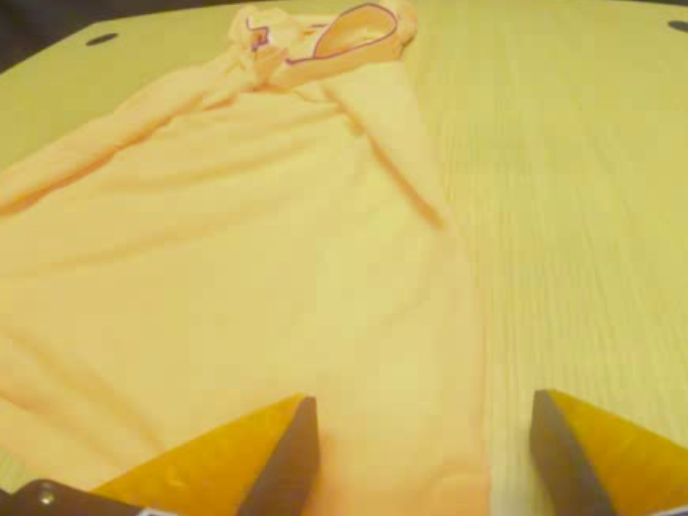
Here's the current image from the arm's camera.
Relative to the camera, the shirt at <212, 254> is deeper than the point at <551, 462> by 126 millimetres.
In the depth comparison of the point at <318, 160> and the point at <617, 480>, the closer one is the point at <617, 480>.
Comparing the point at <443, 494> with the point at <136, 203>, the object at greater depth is the point at <136, 203>.
